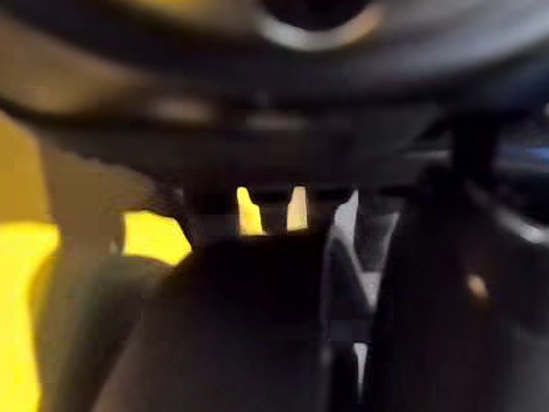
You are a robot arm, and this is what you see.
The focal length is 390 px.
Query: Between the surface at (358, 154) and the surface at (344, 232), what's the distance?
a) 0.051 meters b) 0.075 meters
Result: a)
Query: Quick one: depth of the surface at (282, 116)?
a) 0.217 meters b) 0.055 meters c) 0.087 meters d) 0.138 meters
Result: b)
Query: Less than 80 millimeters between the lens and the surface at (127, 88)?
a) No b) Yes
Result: b)
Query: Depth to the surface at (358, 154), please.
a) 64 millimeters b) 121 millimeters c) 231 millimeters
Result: a)
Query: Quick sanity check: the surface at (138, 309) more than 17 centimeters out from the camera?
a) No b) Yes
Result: a)
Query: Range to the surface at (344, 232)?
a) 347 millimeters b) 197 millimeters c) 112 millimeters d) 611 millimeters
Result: c)
